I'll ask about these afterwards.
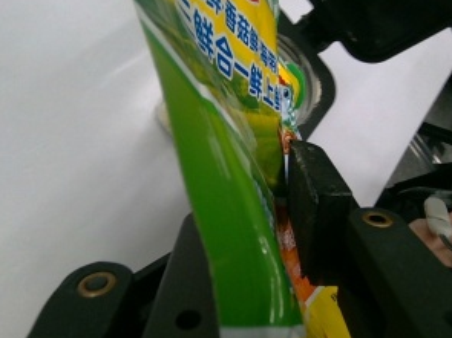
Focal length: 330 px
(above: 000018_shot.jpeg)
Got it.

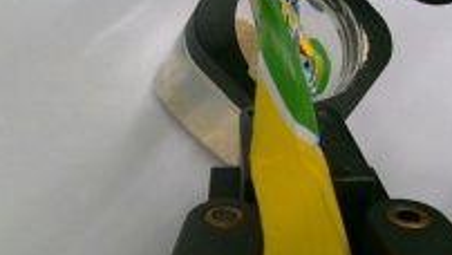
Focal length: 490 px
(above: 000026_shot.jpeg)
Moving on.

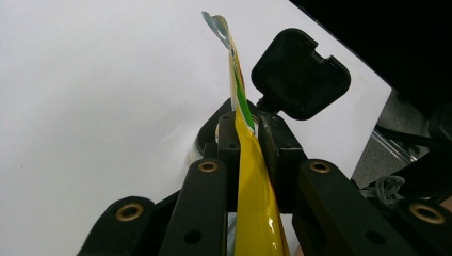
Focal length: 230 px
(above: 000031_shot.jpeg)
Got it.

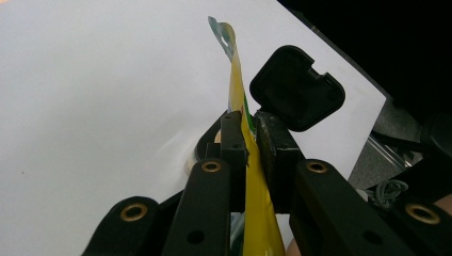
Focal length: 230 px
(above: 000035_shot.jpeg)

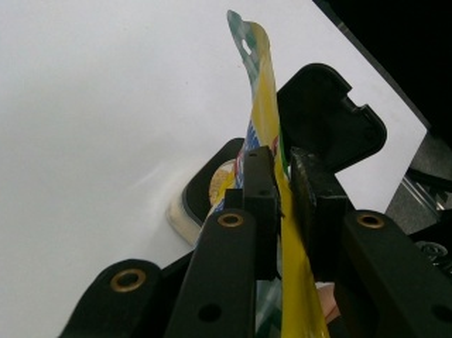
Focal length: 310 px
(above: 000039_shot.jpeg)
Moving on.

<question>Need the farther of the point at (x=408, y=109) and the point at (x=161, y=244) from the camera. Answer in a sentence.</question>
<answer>When the point at (x=408, y=109) and the point at (x=161, y=244) are compared by camera distance, the farther is the point at (x=408, y=109).</answer>
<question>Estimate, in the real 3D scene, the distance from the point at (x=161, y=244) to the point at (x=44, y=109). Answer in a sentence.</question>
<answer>Between the point at (x=161, y=244) and the point at (x=44, y=109), the distance is 15.2 centimeters.</answer>
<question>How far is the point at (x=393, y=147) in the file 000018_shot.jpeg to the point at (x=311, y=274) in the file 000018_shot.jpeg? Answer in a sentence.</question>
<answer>Taking depth into account, the point at (x=393, y=147) in the file 000018_shot.jpeg and the point at (x=311, y=274) in the file 000018_shot.jpeg are 29.5 centimeters apart.</answer>
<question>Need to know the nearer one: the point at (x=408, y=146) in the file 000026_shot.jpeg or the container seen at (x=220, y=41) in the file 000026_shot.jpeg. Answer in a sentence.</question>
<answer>Between the point at (x=408, y=146) in the file 000026_shot.jpeg and the container seen at (x=220, y=41) in the file 000026_shot.jpeg, the one closer to the camera is the container seen at (x=220, y=41) in the file 000026_shot.jpeg.</answer>
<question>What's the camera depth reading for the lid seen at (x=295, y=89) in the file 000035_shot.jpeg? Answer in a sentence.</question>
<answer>The distance from the camera to the lid seen at (x=295, y=89) in the file 000035_shot.jpeg is 20.6 centimeters.</answer>
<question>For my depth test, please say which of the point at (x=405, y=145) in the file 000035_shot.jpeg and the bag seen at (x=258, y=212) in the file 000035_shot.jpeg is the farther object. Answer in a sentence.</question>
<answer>Measured from the camera, the farther of the point at (x=405, y=145) in the file 000035_shot.jpeg and the bag seen at (x=258, y=212) in the file 000035_shot.jpeg is the point at (x=405, y=145) in the file 000035_shot.jpeg.</answer>
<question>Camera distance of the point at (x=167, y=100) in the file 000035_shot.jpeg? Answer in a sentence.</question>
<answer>The point at (x=167, y=100) in the file 000035_shot.jpeg sits 30.9 centimeters from the camera.</answer>
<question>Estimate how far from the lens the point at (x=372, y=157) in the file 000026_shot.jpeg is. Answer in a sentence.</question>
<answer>From where the picture was taken, the point at (x=372, y=157) in the file 000026_shot.jpeg is about 29.4 centimeters away.</answer>
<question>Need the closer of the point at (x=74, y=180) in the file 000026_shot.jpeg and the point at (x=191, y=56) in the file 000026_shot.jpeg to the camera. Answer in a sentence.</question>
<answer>Weighing the point at (x=74, y=180) in the file 000026_shot.jpeg against the point at (x=191, y=56) in the file 000026_shot.jpeg for camera distance, the nearer is the point at (x=191, y=56) in the file 000026_shot.jpeg.</answer>
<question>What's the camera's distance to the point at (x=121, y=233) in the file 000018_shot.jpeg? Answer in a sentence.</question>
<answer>The distance between the lens and the point at (x=121, y=233) in the file 000018_shot.jpeg is 21.3 centimeters.</answer>
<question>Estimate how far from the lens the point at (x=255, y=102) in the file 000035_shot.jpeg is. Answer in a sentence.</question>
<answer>Measured from the camera, the point at (x=255, y=102) in the file 000035_shot.jpeg is 35.2 centimeters away.</answer>
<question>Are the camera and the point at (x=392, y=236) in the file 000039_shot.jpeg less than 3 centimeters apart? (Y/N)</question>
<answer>N.</answer>
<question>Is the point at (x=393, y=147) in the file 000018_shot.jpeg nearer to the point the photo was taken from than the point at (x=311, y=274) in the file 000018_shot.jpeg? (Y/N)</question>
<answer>N.</answer>
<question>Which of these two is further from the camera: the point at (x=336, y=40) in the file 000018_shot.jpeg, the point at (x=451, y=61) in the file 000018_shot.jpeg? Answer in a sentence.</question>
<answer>Of the point at (x=336, y=40) in the file 000018_shot.jpeg and the point at (x=451, y=61) in the file 000018_shot.jpeg, the one sitting further away is the point at (x=451, y=61) in the file 000018_shot.jpeg.</answer>
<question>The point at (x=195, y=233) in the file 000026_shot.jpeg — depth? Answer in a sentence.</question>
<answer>The picture puts the point at (x=195, y=233) in the file 000026_shot.jpeg at a depth of 7.4 centimeters.</answer>
